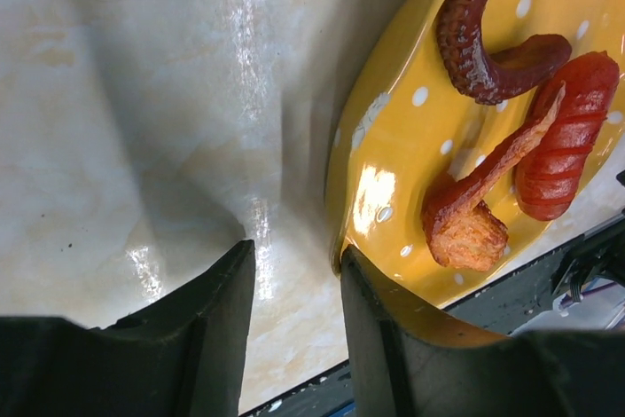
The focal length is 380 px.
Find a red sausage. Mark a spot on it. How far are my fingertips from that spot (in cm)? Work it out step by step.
Where the fingertips would meet: at (294, 254), depth: about 14.9 cm
Red sausage: at (550, 169), depth: about 18.4 cm
Forward = object depth - fingertip depth = 18.4 - 14.9 = 3.5 cm
Right of the fingertips: about 12.4 cm
Down from the fingertips: about -3.6 cm
Straight-line distance = sqrt(forward^2 + right^2 + down^2) = sqrt(3.5^2 + 12.4^2 + (-3.6)^2) = 13.4 cm
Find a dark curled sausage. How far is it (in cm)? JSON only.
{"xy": [496, 77], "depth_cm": 12.9}
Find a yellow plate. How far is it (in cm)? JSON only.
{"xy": [417, 130], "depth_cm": 15.0}
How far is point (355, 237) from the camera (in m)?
0.167
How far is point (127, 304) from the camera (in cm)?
13.9
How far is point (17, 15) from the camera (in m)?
0.080
